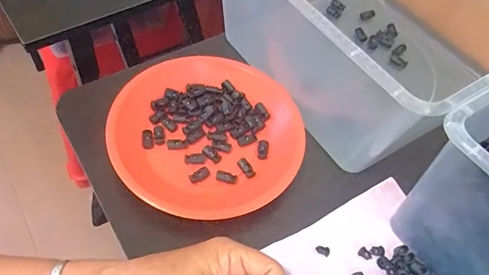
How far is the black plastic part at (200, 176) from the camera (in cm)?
37.3
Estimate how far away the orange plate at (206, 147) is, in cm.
39.0
